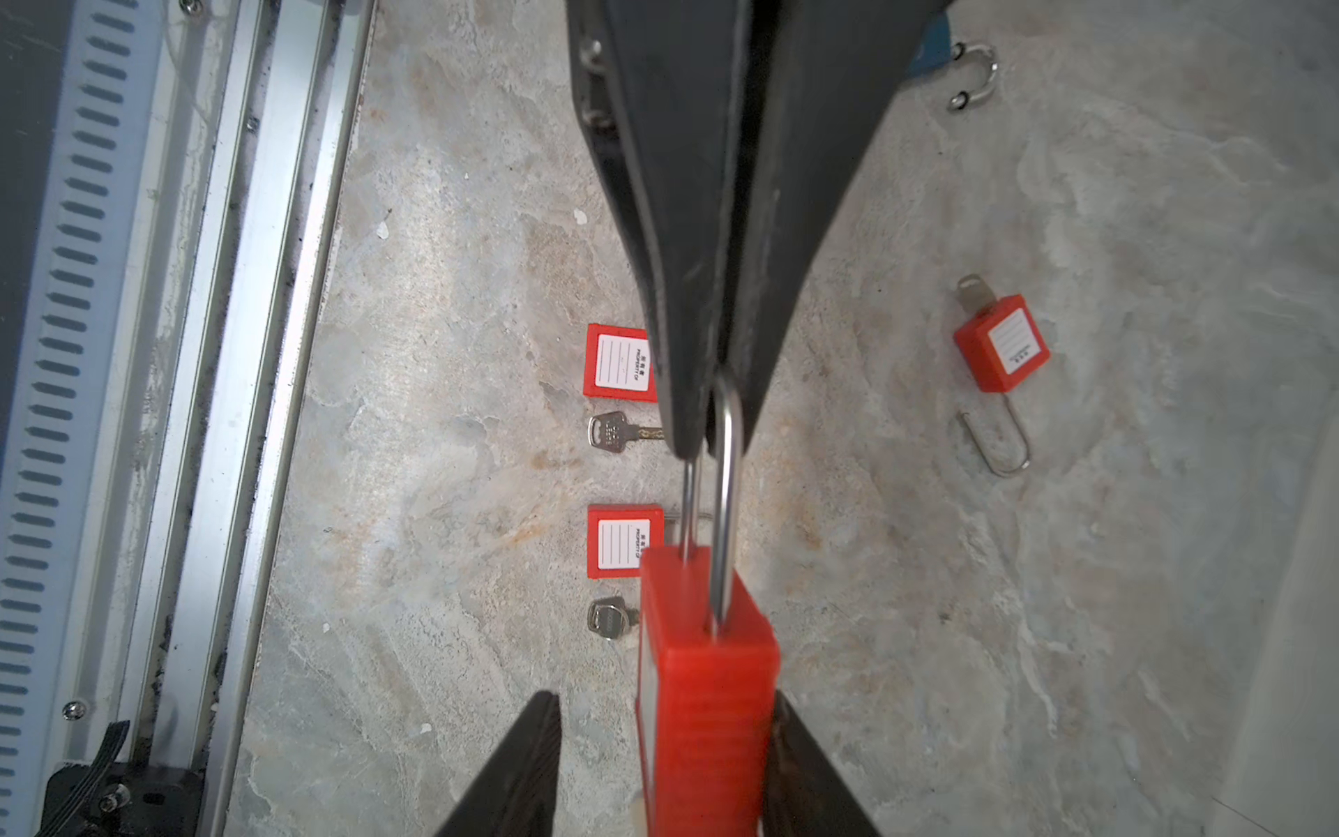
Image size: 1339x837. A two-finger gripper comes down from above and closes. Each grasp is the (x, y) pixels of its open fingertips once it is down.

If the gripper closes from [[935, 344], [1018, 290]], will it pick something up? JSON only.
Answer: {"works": true}

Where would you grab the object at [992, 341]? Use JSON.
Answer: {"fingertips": [[980, 268], [990, 399]]}

